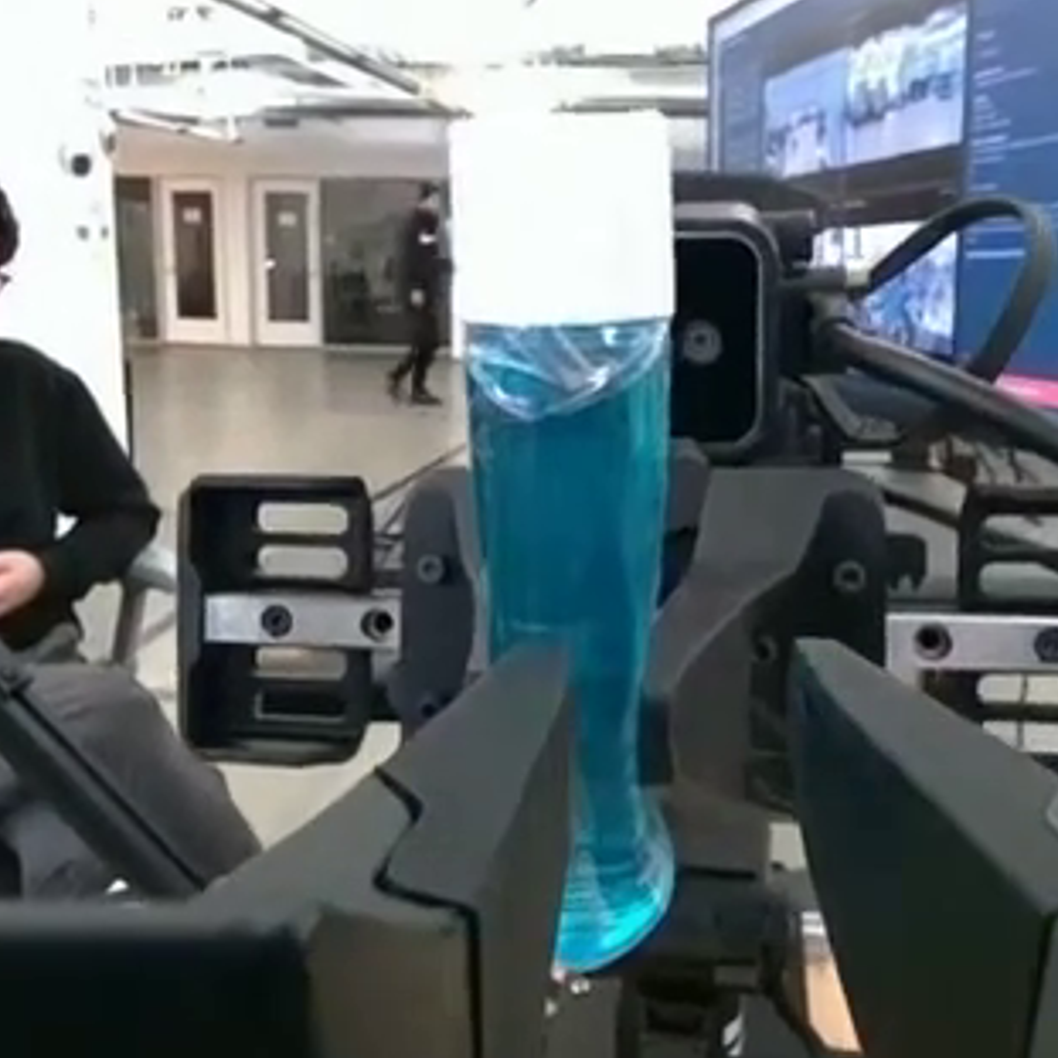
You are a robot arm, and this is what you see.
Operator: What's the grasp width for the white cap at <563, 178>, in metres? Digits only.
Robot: 0.021
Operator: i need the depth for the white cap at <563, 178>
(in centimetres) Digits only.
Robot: 10.2
